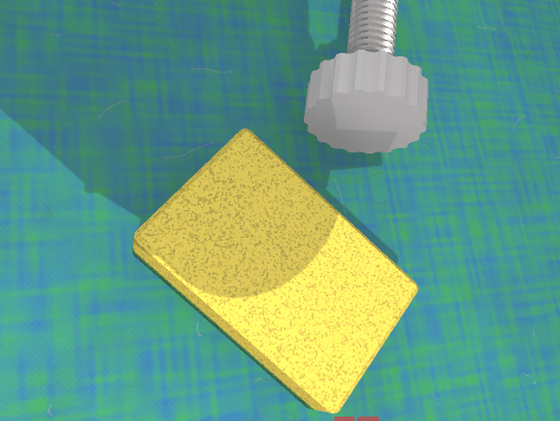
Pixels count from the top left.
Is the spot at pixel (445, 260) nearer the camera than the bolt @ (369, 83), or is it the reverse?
bolt @ (369, 83)
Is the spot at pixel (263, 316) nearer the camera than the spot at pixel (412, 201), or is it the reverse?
spot at pixel (263, 316)
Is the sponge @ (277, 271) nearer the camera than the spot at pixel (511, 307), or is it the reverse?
sponge @ (277, 271)
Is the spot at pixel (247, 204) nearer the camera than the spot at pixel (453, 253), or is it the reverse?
spot at pixel (247, 204)
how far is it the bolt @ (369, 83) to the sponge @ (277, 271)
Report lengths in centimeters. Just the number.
7.4
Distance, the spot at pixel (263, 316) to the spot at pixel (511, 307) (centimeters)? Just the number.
12.6
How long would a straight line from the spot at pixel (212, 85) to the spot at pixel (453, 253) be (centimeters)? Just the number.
12.8
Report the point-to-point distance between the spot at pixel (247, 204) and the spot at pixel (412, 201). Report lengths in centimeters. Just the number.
8.7
